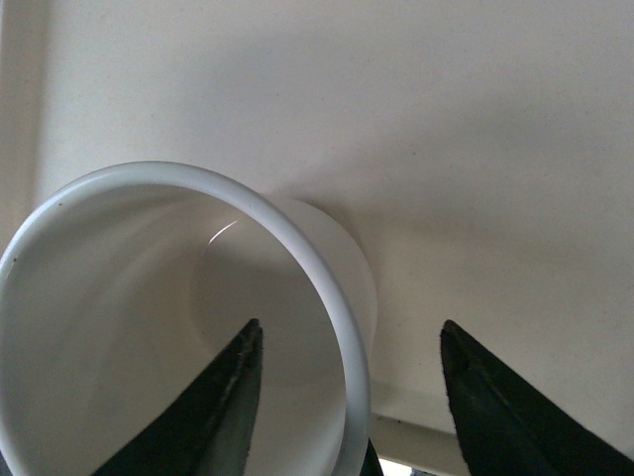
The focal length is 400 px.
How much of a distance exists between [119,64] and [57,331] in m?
0.130

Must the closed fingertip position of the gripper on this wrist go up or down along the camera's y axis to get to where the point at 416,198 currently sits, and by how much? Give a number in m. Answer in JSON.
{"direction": "up", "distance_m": 0.039}

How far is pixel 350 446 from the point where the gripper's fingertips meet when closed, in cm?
3.0

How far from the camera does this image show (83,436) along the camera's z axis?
10.4 centimetres

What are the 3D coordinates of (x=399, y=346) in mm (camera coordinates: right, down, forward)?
(33, 41, 157)

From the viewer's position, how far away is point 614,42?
136 mm

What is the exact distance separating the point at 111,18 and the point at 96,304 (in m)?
0.139

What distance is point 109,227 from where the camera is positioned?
0.337ft

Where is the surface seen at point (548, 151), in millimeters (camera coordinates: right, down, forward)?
(84, -33, 143)

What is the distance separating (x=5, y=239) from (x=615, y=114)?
0.267 meters

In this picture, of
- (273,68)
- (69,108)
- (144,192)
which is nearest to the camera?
(144,192)

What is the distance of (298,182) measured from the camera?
16.2 centimetres

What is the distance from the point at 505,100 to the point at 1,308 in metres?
0.166

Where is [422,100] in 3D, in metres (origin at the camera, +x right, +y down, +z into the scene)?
(0.040, -0.054, 0.151)

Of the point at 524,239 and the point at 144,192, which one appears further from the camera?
the point at 524,239

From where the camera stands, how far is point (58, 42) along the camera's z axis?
184 mm

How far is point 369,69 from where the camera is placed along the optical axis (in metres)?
0.154

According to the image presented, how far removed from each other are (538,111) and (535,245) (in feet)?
0.160

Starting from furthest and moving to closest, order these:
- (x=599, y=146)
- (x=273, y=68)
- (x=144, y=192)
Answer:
(x=273, y=68) > (x=599, y=146) > (x=144, y=192)

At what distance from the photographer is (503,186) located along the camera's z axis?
14.6 cm

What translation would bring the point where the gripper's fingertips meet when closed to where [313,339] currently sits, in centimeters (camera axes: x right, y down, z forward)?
(-0.9, 1.8, 6.3)

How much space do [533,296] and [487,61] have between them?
0.290ft

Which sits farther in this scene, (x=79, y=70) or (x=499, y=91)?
(x=79, y=70)

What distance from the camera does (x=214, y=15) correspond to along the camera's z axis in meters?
0.167

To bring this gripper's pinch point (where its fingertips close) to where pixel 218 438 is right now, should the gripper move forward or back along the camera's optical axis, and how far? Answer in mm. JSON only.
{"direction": "back", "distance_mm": 37}

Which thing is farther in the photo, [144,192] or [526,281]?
[526,281]

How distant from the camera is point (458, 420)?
8.4 cm
